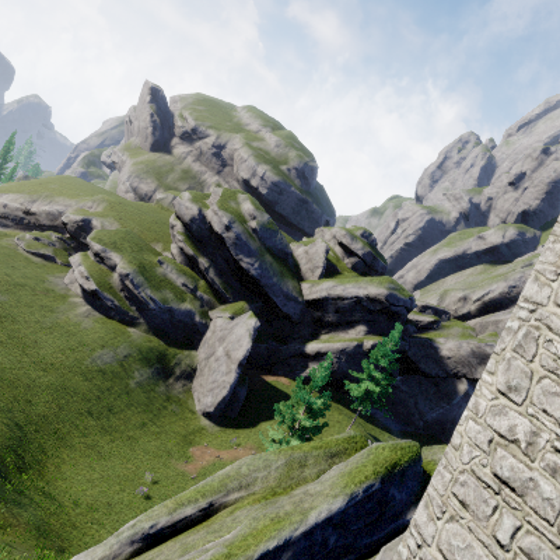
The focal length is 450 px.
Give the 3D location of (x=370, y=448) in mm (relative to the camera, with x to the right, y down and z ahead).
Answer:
(2170, 3823, 10828)

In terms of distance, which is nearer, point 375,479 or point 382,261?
point 375,479

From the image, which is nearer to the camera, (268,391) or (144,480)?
(144,480)

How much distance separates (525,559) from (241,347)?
121 feet

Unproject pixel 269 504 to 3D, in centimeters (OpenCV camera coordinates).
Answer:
(-12, 458, 1021)

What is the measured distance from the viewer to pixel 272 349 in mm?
49810

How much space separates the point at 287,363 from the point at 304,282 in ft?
28.8

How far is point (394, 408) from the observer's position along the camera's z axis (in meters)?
51.7

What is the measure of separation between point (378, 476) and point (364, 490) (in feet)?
1.43

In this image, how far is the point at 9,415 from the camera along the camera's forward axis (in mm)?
31674

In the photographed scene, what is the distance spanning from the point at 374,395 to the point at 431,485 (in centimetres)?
3316

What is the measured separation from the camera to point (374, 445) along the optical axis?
1091 cm

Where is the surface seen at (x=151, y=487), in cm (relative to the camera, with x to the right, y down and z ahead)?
(-772, 1274, 3176)

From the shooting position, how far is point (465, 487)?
6.20 m

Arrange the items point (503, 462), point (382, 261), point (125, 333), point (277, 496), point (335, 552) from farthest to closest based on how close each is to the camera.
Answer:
point (382, 261) → point (125, 333) → point (277, 496) → point (335, 552) → point (503, 462)

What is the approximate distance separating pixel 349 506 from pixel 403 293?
128 feet

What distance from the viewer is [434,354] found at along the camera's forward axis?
1922 inches

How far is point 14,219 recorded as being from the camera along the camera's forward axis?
5882 centimetres

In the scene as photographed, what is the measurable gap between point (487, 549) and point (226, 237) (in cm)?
4325

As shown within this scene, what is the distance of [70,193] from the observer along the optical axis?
60424mm

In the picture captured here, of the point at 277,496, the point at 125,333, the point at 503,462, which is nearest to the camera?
the point at 503,462

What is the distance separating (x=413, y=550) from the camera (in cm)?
667

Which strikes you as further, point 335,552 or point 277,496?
point 277,496
